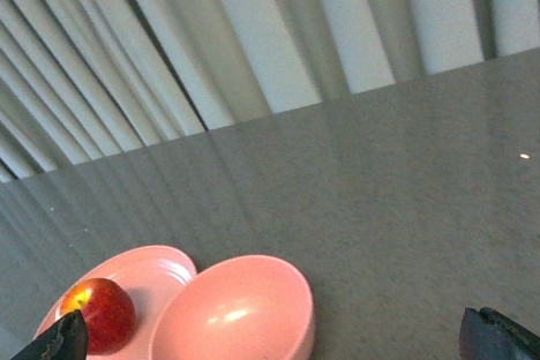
Q1. Could you estimate how far the bowl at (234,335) is from the camera? [centimetres]
A1. 39.8

